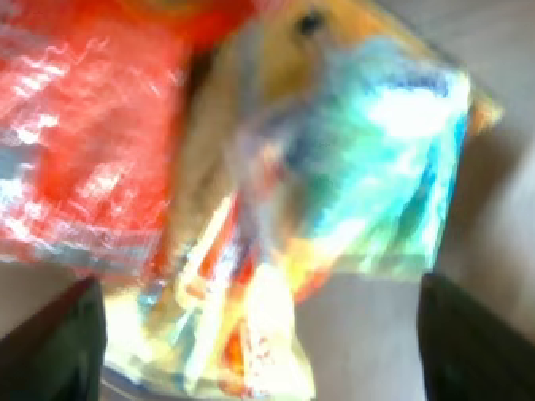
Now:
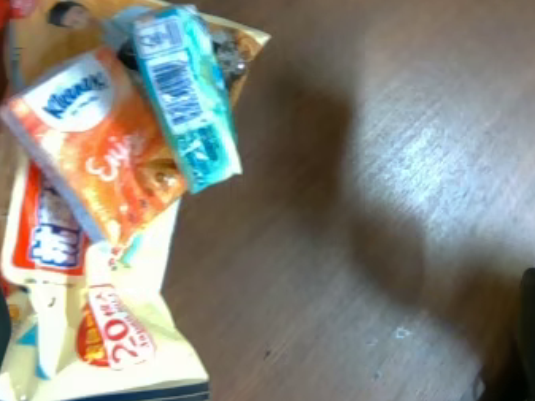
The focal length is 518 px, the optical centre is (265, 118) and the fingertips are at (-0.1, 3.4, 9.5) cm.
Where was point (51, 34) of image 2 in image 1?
[289, 54]
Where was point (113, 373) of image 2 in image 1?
[243, 380]
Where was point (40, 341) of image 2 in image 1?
[194, 343]
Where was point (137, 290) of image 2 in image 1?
[274, 323]
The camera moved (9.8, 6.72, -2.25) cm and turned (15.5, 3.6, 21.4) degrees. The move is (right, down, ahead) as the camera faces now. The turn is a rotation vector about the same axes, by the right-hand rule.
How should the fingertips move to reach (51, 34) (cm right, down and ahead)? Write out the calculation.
In image 1: (289, 54)
Lens distortion: small
Corrected for the turn = (289, 54) rotated by (-15.5, -3.6, -21.4) degrees = (258, 193)
Parallax in x = 258 - 51 = 207 px
Pixels from centre = 258 - 265 = -7 px
Depth = (focal length * move right - pixels from centre * move ahead) / parallax = (518 * 9.8 - (-7) * (-2.25)) / 207 = (5076.4 - 15.75) / 207 = 5060.65 / 207 = 24.4 cm
Right of the camera = (x - centre x) * depth / focal length = (51 - 265) * 24.4 / 518 = -10.1 cm
Down from the camera = (y - centre y) * depth / focal length = (34 - 118) * 24.4 / 518 = -4.0 cm
From the fingertips = (right, down, depth) - fingertips = (-10.1, -4.0, 24.4) - (-0.1, 3.4, 9.5) = (-10.0, -7.4, 14.9) cm
Would closing now pinch that exact spot? no
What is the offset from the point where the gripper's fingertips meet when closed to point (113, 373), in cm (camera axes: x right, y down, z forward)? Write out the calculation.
In image 1: (243, 380)
Lens distortion: small
Corrected for the turn = (243, 380) rotated by (-15.5, -3.6, -21.4) degrees = (350, 579)
Parallax in x = 350 - 113 = 237 px
Pixels from centre = 350 - 265 = 85 px
Depth = (focal length * move right - pixels from centre * move ahead) / parallax = (518 * 9.8 - 85 * (-2.25)) / 237 = (5076.4 - (-191.25)) / 237 = 5267.65 / 237 = 22.2 cm
Right of the camera ≈ -6.6 cm
Down from the camera ≈ 11.1 cm
From the fingertips = (right, down, depth) - fingertips = (-6.6, 11.1, 22.2) - (-0.1, 3.4, 9.5) = (-6.5, 7.7, 12.7) cm
Would closing now pinch that exact spot? no
